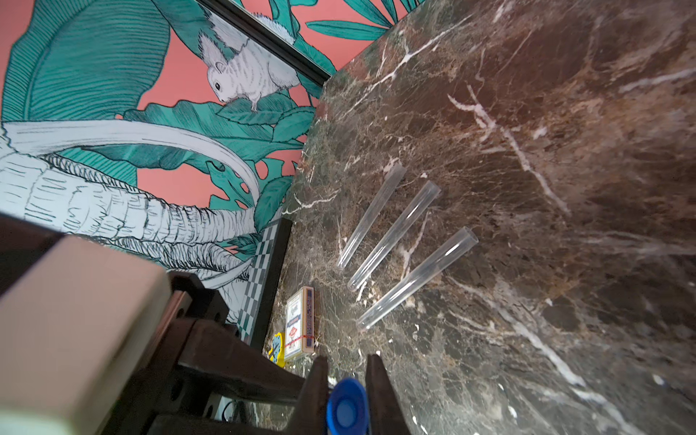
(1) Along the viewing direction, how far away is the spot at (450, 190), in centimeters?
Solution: ~22 cm
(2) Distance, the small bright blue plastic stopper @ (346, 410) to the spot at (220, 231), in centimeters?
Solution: ~63 cm
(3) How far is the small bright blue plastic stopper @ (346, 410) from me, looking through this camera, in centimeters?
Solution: ~7 cm
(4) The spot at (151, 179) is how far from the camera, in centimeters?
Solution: ~54 cm
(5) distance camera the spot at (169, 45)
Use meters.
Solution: ~0.52 m
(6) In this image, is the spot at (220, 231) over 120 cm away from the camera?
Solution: no
